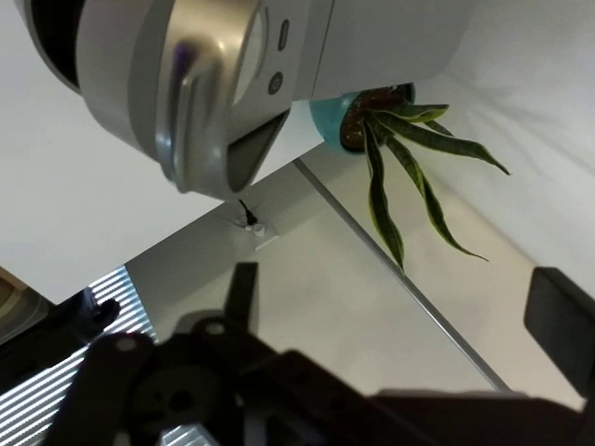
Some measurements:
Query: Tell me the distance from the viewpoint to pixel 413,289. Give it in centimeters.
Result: approx. 81.6 cm
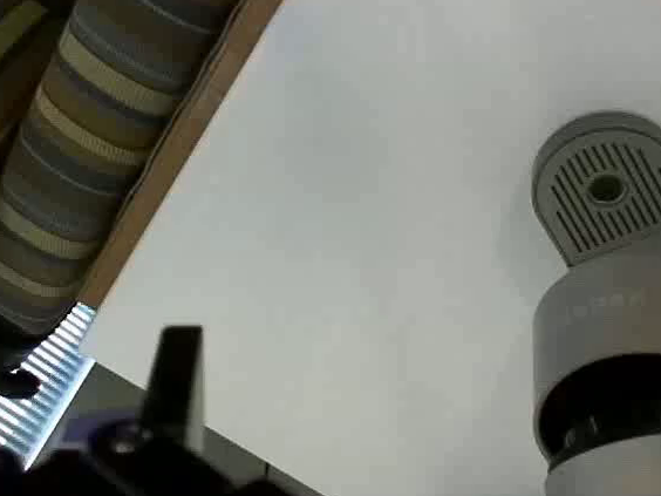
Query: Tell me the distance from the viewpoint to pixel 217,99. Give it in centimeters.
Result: approx. 73.5 cm
